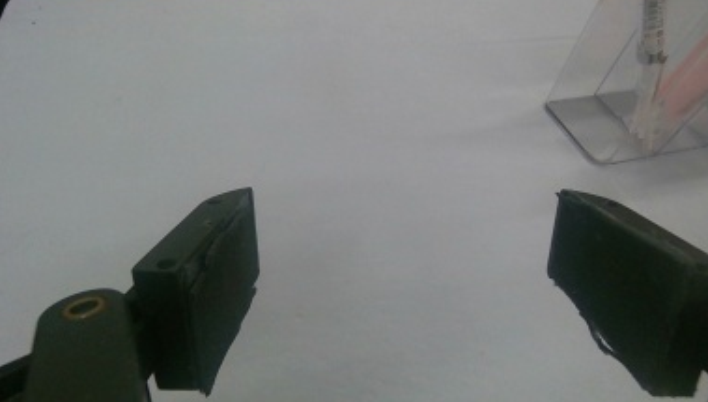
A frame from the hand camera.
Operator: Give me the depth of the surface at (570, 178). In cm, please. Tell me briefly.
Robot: About 22.1 centimetres.
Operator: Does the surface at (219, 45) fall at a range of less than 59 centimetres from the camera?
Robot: yes
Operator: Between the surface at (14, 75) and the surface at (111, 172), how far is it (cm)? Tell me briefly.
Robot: About 10.5 centimetres.
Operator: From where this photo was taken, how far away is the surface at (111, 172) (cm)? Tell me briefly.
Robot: About 19.9 centimetres.
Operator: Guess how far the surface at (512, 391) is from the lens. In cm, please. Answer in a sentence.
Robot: The surface at (512, 391) sits about 14.8 centimetres away.
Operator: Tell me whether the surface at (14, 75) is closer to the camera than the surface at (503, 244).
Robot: no
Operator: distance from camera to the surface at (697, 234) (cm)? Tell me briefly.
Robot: 20.2 centimetres.
